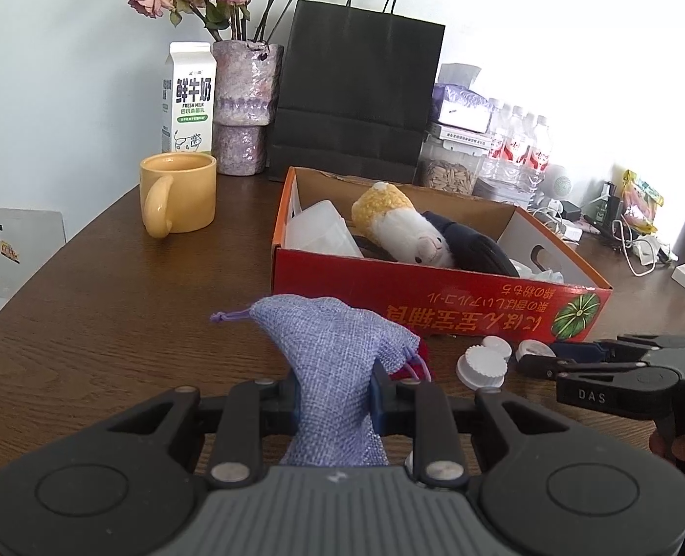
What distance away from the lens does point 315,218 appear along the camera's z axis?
272mm

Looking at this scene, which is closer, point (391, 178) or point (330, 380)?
point (330, 380)

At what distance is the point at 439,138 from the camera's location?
549 mm

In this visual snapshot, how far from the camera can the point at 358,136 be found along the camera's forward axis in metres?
0.584

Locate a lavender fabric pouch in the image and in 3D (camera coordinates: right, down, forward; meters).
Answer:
(336, 365), at (-0.002, 0.030, 0.124)

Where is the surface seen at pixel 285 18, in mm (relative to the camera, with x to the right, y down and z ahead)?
(-103, -476, 541)

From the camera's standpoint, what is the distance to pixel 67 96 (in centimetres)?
57.3

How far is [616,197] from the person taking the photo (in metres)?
0.713

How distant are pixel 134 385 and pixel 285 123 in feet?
1.614

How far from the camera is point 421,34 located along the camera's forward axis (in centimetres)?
49.4

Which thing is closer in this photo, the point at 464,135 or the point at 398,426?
the point at 398,426

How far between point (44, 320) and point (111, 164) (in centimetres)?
59.3

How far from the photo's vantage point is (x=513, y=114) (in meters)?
0.649

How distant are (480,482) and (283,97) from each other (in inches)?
23.87

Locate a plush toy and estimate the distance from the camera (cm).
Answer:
(402, 227), 33.0 cm

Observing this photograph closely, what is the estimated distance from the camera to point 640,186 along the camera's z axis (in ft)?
2.374

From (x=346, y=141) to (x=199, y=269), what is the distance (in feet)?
1.201

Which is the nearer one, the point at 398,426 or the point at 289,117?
the point at 398,426

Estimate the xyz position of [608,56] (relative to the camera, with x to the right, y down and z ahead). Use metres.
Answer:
(0.643, -0.531, 0.578)
